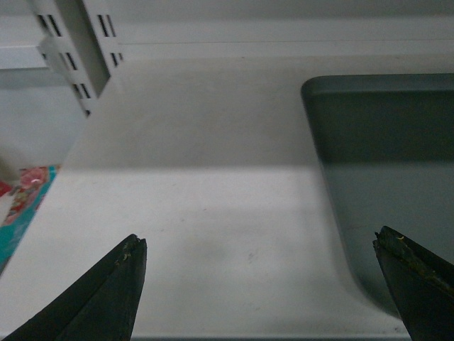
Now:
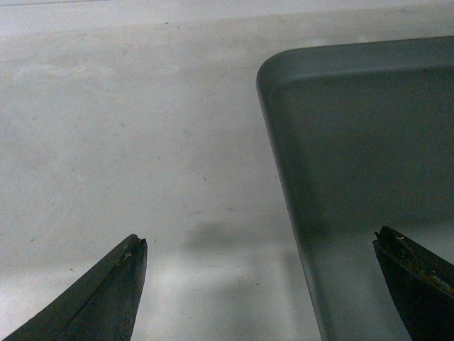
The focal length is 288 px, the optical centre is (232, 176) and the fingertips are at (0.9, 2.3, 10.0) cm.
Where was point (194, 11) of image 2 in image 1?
[260, 51]
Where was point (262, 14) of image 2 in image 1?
[303, 55]
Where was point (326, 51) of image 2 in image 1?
[343, 78]
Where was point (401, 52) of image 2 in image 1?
[391, 81]
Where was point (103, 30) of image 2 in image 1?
[205, 60]
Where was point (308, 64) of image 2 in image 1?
[331, 85]
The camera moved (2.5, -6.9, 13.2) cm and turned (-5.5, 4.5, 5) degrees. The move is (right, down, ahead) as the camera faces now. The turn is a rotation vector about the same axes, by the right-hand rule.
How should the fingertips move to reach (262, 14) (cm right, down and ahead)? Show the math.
Match in image 1: (303, 55)
Lens distortion: small
Corrected for the turn = (303, 55) rotated by (5.5, -4.5, -5) degrees = (270, 18)
Shift in x = 270 - 262 = 8 px, too small to triangulate
Depth by eye ≈ 24.7 cm
Right of the camera = (x - centre x) · depth / focal length = (262 - 232) · 24.7 / 288 = 2.6 cm
Down from the camera = (y - centre y) · depth / focal length = (14 - 176) · 24.7 / 288 = -13.9 cm
Offset = (right, down, depth) - fingertips = (2.6, -13.9, 24.7) - (0.9, 2.3, 10.0) = (1.7, -16.2, 14.7) cm
If I closed now, would that point be between the fingertips? no
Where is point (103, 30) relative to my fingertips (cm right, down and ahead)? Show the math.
Match in image 1: (205, 60)
Lens distortion: small
Corrected for the turn = (205, 60) rotated by (5.5, -4.5, -5) degrees = (168, 29)
Shift in x = 168 - 103 = 65 px
Pixels from centre = 168 - 232 = -64 px
Depth = (focal length · move right - pixels from centre · move ahead) / shift = (288 · 2.5 - (-64) · 13.2) / 65 = (720 - (-844.8)) / 65 = 1564.8 / 65 = 24.1 cm
Right of the camera ≈ -10.9 cm
Down from the camera ≈ -12.3 cm
Offset = (right, down, depth) - fingertips = (-10.9, -12.3, 24.1) - (0.9, 2.3, 10.0) = (-11.8, -14.6, 14.1) cm
If I closed now, would that point be between the fingertips? no
